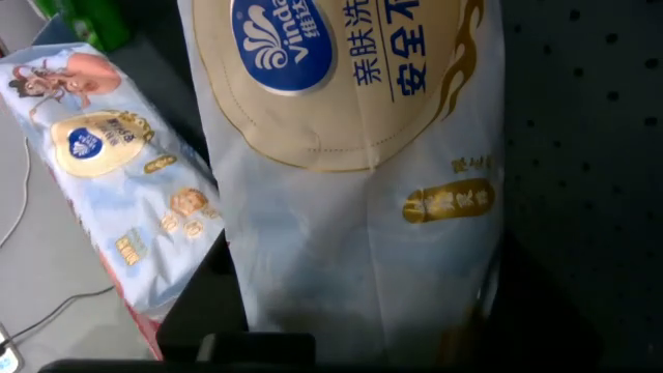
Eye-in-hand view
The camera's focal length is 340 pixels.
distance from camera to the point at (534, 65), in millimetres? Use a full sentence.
The depth of the point at (534, 65) is 251 millimetres.
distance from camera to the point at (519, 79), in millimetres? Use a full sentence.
The depth of the point at (519, 79) is 266 millimetres.
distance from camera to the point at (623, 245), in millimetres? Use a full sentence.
The depth of the point at (623, 245) is 270 millimetres.
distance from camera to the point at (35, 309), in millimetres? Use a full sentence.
The depth of the point at (35, 309) is 1134 millimetres.
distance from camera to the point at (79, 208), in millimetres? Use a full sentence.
The depth of the point at (79, 208) is 196 millimetres.
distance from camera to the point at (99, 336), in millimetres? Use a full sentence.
The depth of the point at (99, 336) is 1108 millimetres.
